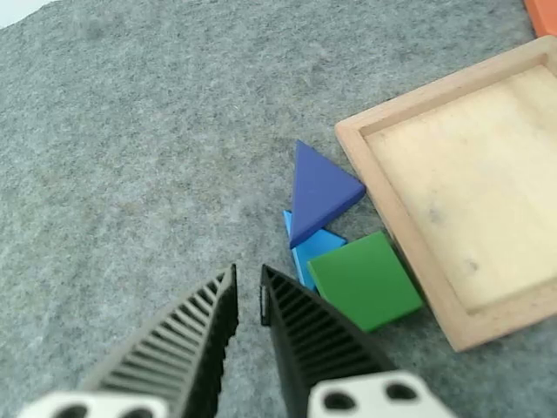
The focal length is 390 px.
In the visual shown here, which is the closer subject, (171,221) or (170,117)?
(171,221)

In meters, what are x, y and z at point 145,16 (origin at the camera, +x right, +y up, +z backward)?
(-0.106, 0.157, -0.319)

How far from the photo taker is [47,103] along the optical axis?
29.3cm

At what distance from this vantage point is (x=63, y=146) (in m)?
0.265

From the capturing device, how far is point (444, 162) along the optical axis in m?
0.192

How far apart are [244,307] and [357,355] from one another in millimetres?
100

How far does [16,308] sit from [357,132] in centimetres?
20.3

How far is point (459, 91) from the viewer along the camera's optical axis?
208 millimetres

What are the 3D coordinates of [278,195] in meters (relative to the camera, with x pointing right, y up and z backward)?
(0.001, 0.008, -0.206)

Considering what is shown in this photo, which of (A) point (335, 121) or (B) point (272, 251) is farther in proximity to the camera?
(A) point (335, 121)

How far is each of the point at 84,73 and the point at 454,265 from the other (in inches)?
11.34

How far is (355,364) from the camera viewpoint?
0.085 meters

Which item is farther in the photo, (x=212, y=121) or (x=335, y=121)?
(x=212, y=121)

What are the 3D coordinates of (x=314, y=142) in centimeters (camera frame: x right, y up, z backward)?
(2.1, 3.8, -21.8)

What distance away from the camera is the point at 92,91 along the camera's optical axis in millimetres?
288

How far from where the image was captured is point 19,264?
0.734 feet

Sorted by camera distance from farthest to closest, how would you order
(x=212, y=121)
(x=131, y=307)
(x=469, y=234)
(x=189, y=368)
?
(x=212, y=121) > (x=131, y=307) > (x=469, y=234) > (x=189, y=368)

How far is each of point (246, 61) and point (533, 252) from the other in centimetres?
19.9

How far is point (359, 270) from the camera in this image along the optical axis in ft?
0.539

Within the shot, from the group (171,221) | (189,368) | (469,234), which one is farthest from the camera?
(171,221)

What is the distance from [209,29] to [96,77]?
0.092 meters

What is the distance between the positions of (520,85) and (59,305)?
0.264 meters

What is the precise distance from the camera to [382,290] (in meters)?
0.158
